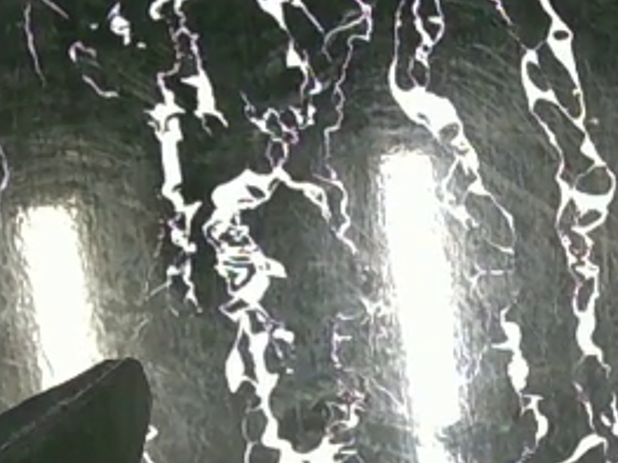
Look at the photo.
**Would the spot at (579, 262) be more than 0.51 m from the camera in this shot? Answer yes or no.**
No.

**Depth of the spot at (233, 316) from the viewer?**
35.9 cm.

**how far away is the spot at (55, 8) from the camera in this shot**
34.5 cm.

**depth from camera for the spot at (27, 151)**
34.6 cm.

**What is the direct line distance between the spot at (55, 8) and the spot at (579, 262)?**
22.5 cm.

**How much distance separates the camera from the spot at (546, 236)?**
37.2 cm.

